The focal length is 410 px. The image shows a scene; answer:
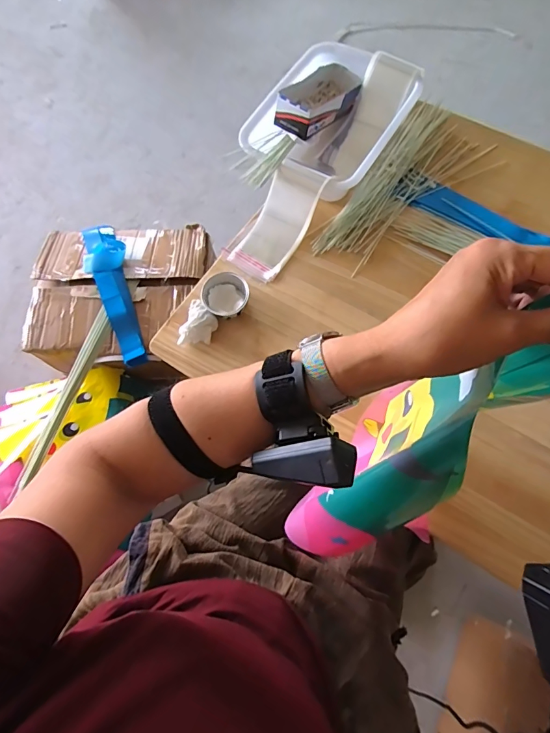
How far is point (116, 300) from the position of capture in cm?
94.7

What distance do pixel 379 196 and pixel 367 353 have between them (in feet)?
2.08

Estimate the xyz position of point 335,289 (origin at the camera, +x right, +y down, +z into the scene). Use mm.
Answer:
(112, -142, 750)

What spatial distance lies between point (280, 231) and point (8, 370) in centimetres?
102.4

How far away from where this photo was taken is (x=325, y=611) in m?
0.51

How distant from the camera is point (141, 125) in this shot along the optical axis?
1705mm

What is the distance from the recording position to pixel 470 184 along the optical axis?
813 millimetres

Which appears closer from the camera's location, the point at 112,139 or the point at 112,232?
the point at 112,232

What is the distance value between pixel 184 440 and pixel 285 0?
254.2cm

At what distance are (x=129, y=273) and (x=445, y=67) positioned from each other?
168.3 centimetres

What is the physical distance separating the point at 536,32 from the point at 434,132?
62.51 inches

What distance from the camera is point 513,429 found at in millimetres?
660

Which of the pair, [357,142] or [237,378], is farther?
[357,142]

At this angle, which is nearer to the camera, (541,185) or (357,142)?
(541,185)

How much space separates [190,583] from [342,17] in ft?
8.01

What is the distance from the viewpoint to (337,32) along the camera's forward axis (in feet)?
6.14

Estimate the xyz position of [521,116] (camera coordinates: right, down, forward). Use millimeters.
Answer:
(993, -1009, 1643)

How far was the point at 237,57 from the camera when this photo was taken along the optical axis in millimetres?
1889

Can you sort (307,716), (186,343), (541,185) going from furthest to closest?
(541,185), (186,343), (307,716)

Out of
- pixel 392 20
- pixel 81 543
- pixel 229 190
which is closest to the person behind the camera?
pixel 81 543

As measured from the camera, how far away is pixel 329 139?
0.87 meters

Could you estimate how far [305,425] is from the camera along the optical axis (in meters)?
0.28

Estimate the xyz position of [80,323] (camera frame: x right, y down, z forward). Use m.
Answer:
(-0.456, -0.100, 0.954)
